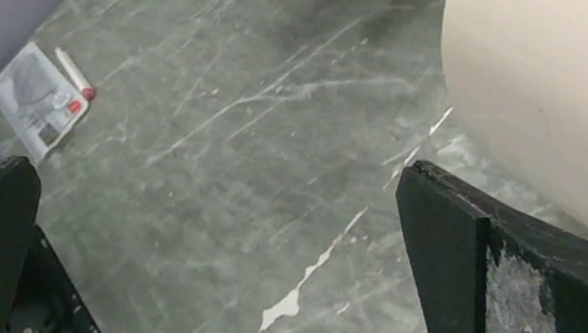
range to point x=288, y=97: 53 cm
range to point x=160, y=181: 56 cm
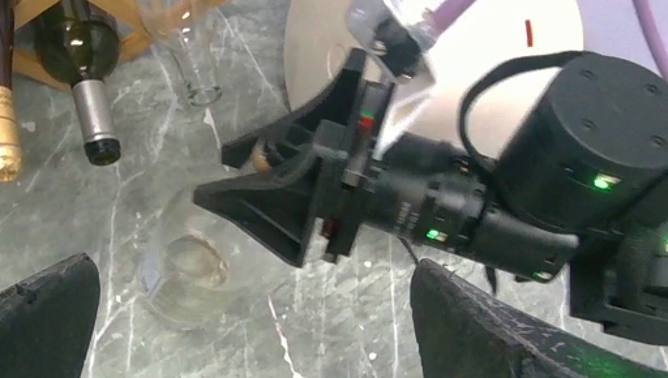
range to point x=403, y=346: 57 cm
range to point x=608, y=121: 23 cm
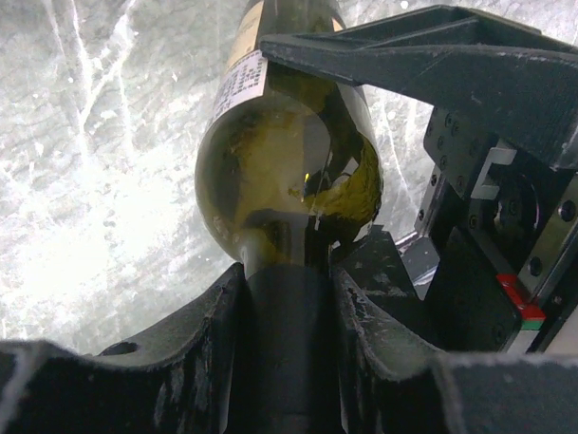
range to point x=538, y=207: 13 cm
range to point x=415, y=53: 12 cm
